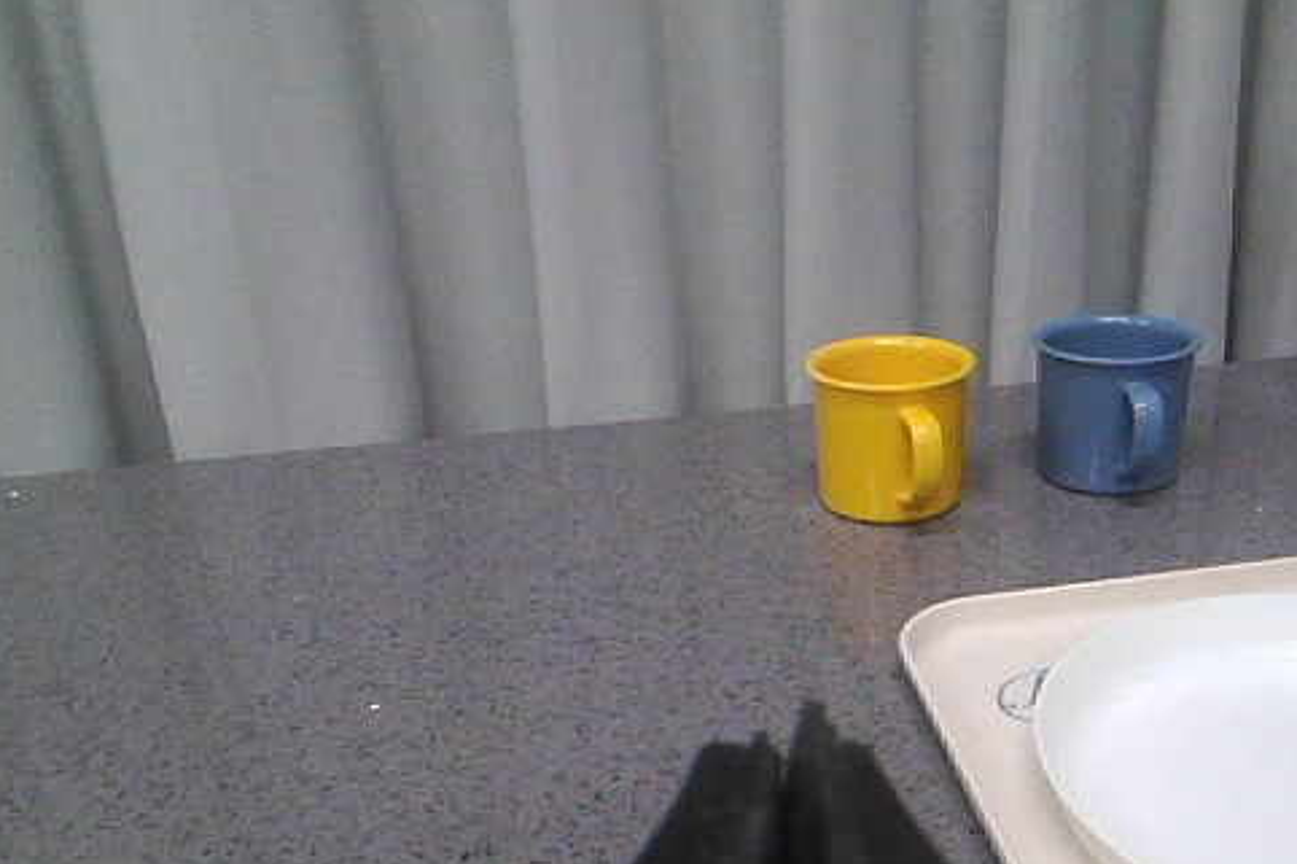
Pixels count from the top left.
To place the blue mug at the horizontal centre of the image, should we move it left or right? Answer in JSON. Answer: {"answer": "left"}
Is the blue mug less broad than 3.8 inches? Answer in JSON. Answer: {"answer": true}
